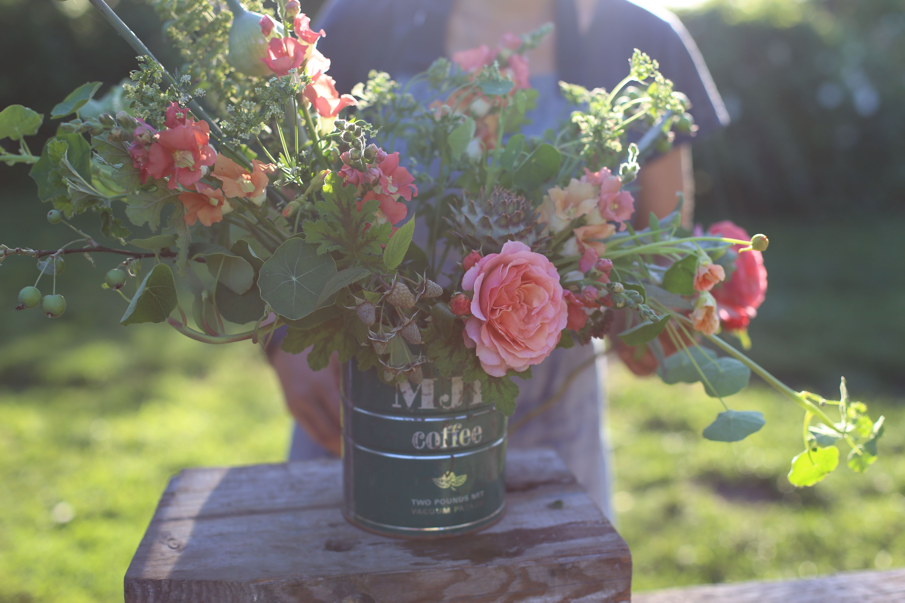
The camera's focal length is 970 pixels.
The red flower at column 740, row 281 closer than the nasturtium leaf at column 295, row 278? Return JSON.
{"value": false}
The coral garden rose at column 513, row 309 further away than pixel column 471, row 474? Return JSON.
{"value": false}
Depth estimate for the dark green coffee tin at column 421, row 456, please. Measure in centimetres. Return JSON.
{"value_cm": 79.7}
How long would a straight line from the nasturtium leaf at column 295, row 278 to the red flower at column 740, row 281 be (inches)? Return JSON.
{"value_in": 16.2}
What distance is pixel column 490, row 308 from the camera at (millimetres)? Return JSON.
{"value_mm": 696}
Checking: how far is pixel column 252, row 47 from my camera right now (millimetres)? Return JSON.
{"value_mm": 703}
